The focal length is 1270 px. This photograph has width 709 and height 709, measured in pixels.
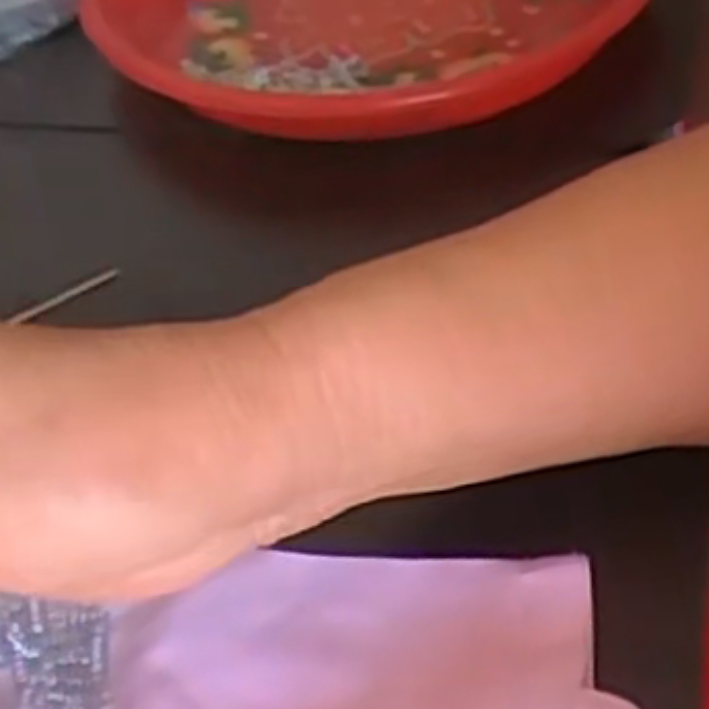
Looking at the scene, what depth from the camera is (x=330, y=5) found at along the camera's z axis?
56.8 centimetres

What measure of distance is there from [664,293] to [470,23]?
0.269 meters

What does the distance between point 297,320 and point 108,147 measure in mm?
268

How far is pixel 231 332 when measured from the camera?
0.883 ft

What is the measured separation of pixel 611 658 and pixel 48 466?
0.485 feet

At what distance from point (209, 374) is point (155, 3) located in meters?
0.339

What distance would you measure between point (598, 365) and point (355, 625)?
0.293 ft

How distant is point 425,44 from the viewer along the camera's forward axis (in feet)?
1.724

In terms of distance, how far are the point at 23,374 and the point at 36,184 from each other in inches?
12.00

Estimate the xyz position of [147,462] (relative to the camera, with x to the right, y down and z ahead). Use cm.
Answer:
(-3.8, 2.0, 24.3)

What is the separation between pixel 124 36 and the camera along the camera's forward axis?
1.724ft

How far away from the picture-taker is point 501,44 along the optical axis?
0.520m

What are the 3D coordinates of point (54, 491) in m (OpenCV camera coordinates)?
(-0.054, 0.025, 0.236)

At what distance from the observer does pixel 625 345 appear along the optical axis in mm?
299

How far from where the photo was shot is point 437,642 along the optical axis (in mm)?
311

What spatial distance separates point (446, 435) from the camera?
11.42 inches

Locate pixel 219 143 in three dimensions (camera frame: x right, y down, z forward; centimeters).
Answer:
(-5.2, -8.3, 50.7)

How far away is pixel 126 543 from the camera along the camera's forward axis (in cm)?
24.5
